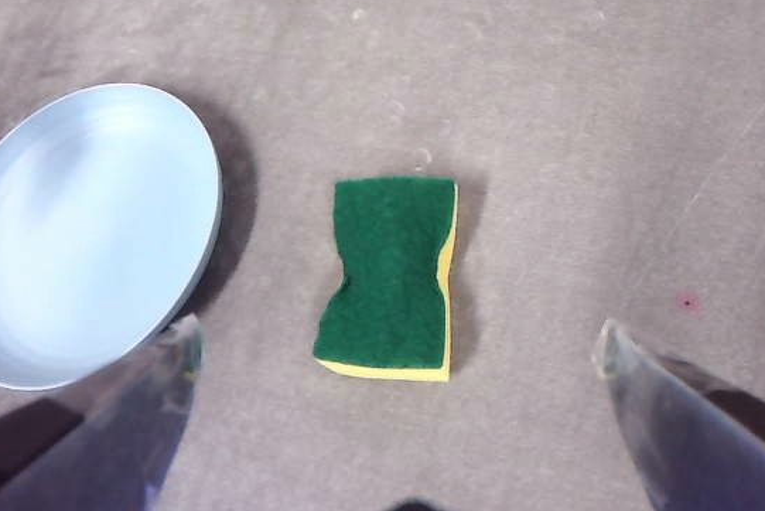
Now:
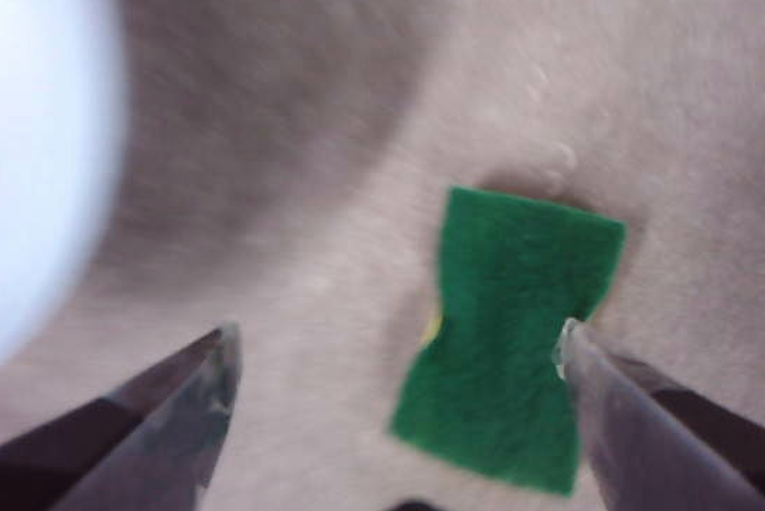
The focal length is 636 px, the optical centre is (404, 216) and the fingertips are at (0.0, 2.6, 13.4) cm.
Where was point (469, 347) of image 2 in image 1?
[359, 283]
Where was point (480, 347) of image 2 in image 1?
[368, 282]
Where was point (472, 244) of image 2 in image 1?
[353, 215]
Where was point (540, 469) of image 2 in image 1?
[417, 352]
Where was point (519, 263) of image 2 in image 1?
[384, 219]
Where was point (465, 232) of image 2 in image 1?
[348, 209]
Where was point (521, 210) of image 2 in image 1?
[381, 184]
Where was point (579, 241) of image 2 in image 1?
[423, 196]
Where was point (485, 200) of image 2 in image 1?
[357, 183]
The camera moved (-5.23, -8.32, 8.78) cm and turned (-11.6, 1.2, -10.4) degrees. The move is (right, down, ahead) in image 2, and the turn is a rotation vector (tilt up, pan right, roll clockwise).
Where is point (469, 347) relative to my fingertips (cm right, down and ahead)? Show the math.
Match in image 1: (359, 283)
Lens distortion: small
With the camera's turn undone = (359, 283) rotated by (11.6, -1.2, 10.4) degrees = (346, 144)
Disparity in y = 144 - 347 = -203 px
Pixels from centre = 144 - 216 = -72 px
Depth = (focal length · move down - pixels from centre · move ahead) / disparity = (636 · (-8.32) - (-72) · 8.78) / (-203) = (-5291.52 - (-632.16)) / (-203) = -4659.36 / (-203) = 23.0 cm
Right of the camera = (x - centre x) · depth / focal length = (469 - 404) · 23.0 / 636 = 2.4 cm
Down from the camera = (y - centre y) · depth / focal length = (347 - 216) · 23.0 / 636 = 4.7 cm
Offset = (right, down, depth) - fingertips = (2.4, 4.7, 23.0) - (0.0, 2.6, 13.4) = (2.4, 2.1, 9.6) cm
Between the fingers? no
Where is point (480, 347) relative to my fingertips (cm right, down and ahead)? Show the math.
Match in image 1: (368, 282)
Lens distortion: small
With the camera's turn undone = (368, 282) rotated by (11.6, -1.2, 10.4) degrees = (355, 145)
Disparity in y = 145 - 347 = -202 px
Pixels from centre = 145 - 216 = -71 px
Depth = (focal length · move down - pixels from centre · move ahead) / disparity = (636 · (-8.32) - (-71) · 8.78) / (-202) = (-5291.52 - (-623.38)) / (-202) = -4668.14 / (-202) = 23.1 cm
Right of the camera = (x - centre x) · depth / focal length = (480 - 404) · 23.1 / 636 = 2.8 cm
Down from the camera = (y - centre y) · depth / focal length = (347 - 216) · 23.1 / 636 = 4.8 cm
Offset = (right, down, depth) - fingertips = (2.8, 4.8, 23.1) - (0.0, 2.6, 13.4) = (2.8, 2.2, 9.7) cm
Between the fingers? no
